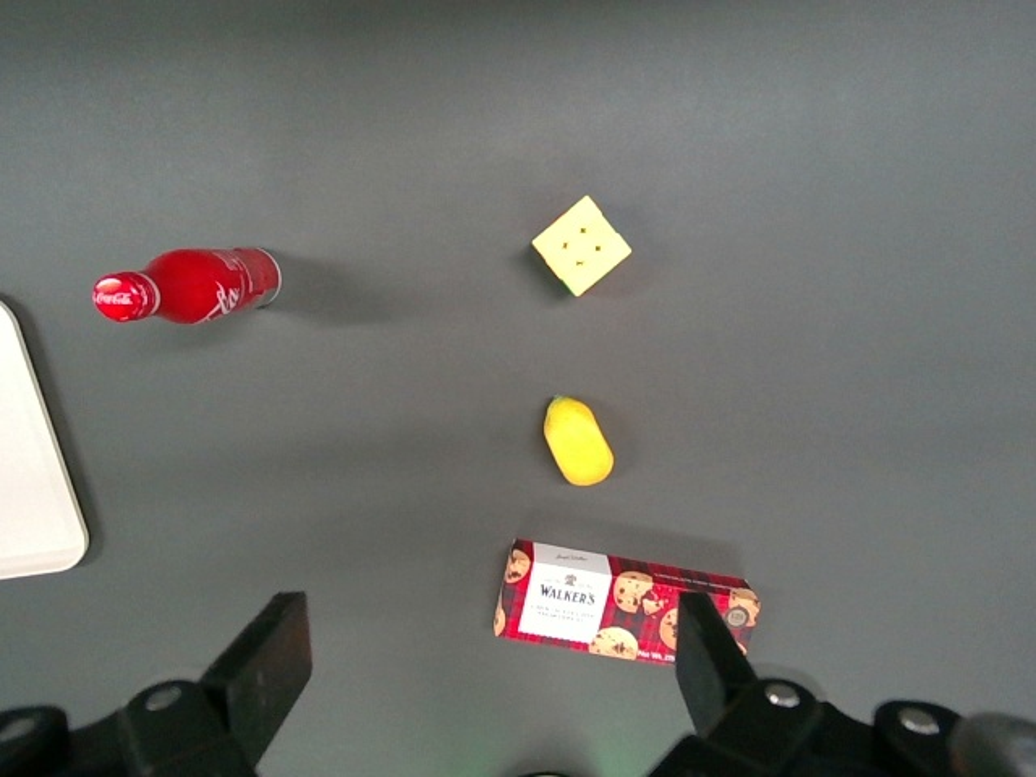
Would pulling the bottle at [191, 284] toward the puzzle cube at [580, 246] mean dragging it to the left in the image?

no

Is it wrong to say that the puzzle cube at [580, 246] sits right of the bottle at [191, 284] from the camera's point of view?

no

